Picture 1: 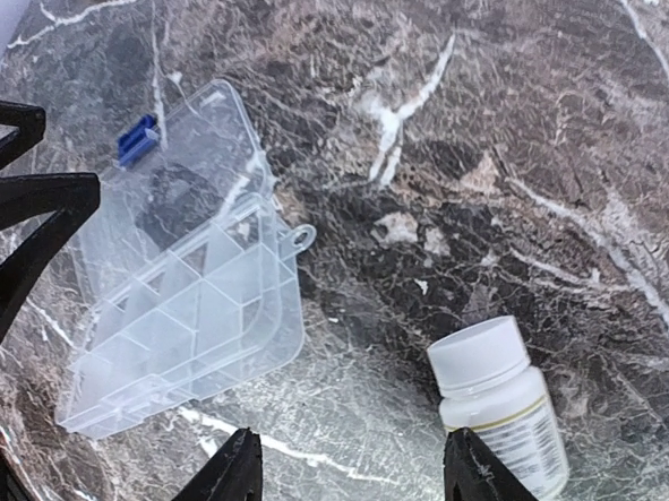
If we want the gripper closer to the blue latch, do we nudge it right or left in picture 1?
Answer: left
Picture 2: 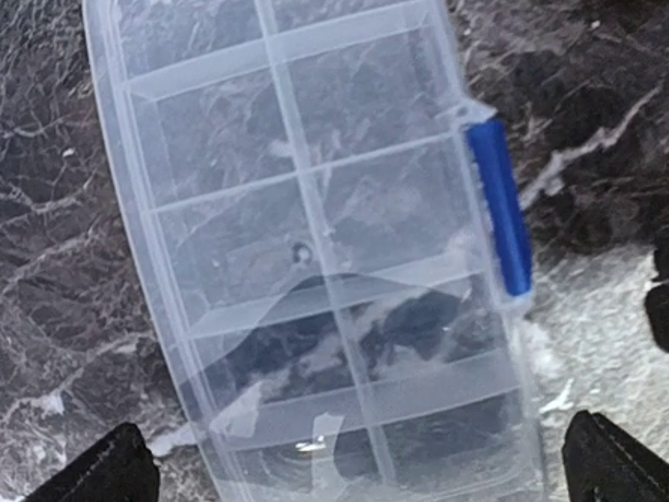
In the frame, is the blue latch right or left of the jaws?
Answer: right
